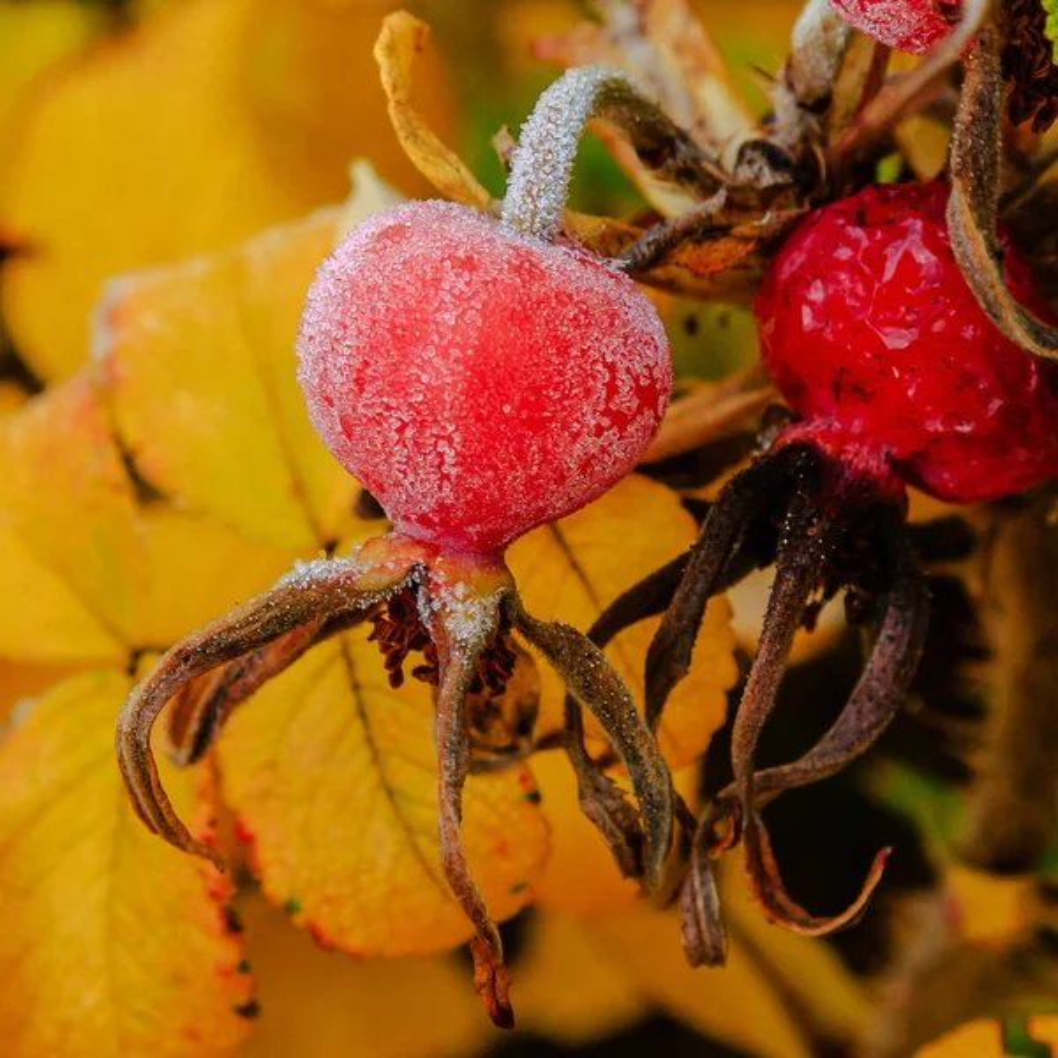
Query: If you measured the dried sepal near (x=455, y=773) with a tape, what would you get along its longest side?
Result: Approximately 1.0in.
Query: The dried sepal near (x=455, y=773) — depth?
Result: Maybe 4.9in.
